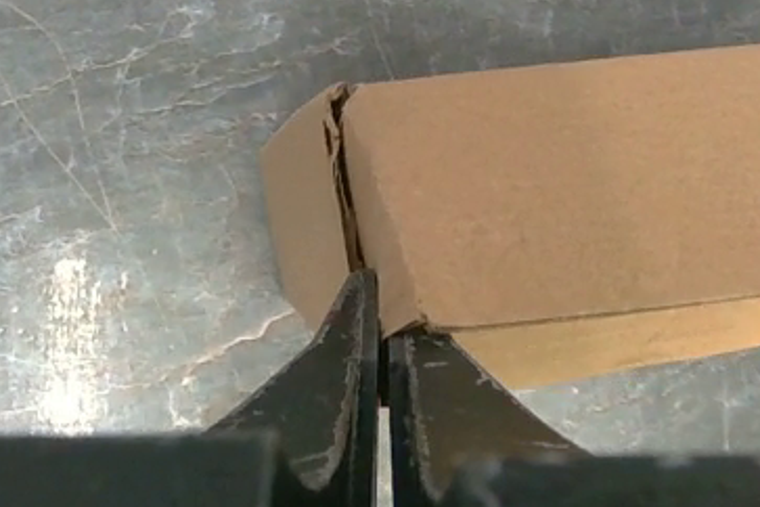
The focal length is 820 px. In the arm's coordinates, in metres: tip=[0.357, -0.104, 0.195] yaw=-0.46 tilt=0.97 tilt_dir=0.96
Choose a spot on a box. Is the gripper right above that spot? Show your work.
Box: at (601, 214)
Spot straight below the gripper: (297, 279)
Gap right in the picture ≈ 0.041 m
Gap up in the picture ≈ 0.015 m
Picture right, in the arm's axes = (cos(yaw), sin(yaw)) = (cos(-0.46), sin(-0.46)) = (0.896, -0.444)
Picture up, in the arm's axes = (-sin(yaw), cos(yaw)) = (0.444, 0.896)
Move = gap right × picture right + gap up × picture up = 0.041 × (0.896, -0.444) + 0.015 × (0.444, 0.896) = (0.043, -0.005) m
Target = tip + move = (0.357, -0.104) + (0.043, -0.005) = (0.400, -0.109) m
Length of the move = √(0.043² + (-0.005)²) = 0.043 m
Lined up (within 0.02 m)? 0.043 ≥ 0.02, so no
